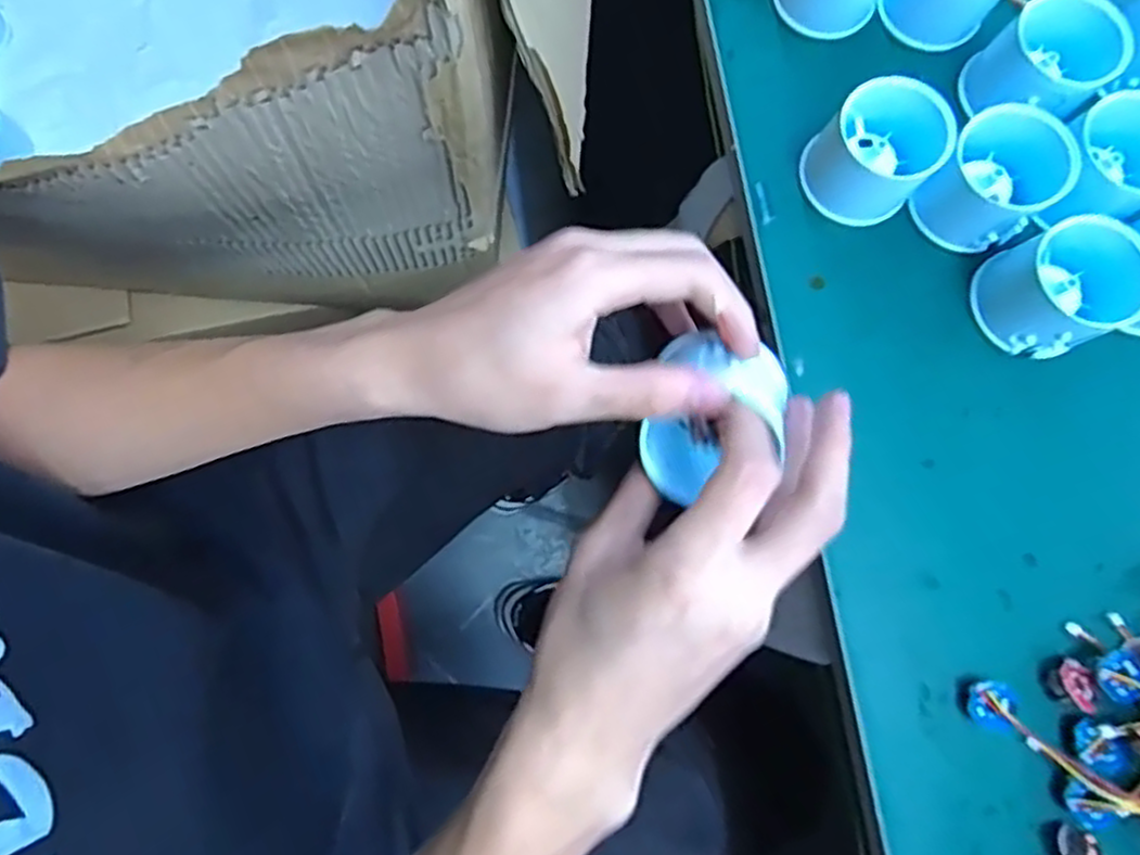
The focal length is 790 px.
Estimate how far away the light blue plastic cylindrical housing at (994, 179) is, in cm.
38.2
